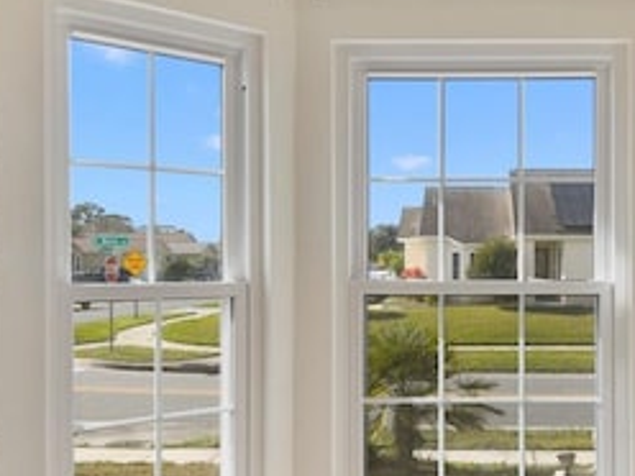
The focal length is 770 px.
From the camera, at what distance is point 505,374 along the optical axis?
105 inches

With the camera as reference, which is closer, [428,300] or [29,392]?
[29,392]

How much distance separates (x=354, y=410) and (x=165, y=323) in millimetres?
706

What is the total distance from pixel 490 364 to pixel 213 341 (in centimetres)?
95

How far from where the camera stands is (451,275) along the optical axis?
272 cm

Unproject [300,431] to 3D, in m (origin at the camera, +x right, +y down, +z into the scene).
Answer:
(-0.04, 0.67, 2.71)

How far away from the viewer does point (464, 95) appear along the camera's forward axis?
2721 mm

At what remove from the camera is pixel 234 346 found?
2.66 meters

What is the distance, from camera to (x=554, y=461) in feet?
8.57

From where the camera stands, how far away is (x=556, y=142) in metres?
2.65

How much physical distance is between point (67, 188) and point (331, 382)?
1.03 metres

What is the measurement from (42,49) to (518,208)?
1.55 meters

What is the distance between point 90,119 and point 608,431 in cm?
197

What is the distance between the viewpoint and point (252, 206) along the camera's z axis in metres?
2.70

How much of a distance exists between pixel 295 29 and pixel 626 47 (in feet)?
3.75

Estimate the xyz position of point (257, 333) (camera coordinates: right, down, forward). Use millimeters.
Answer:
(-185, 327, 2675)

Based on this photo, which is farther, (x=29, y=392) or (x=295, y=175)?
(x=295, y=175)

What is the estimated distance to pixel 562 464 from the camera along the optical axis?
260 cm

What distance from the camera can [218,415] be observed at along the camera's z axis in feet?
8.73

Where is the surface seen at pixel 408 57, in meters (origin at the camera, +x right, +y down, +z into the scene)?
(0.33, -0.63, 2.73)
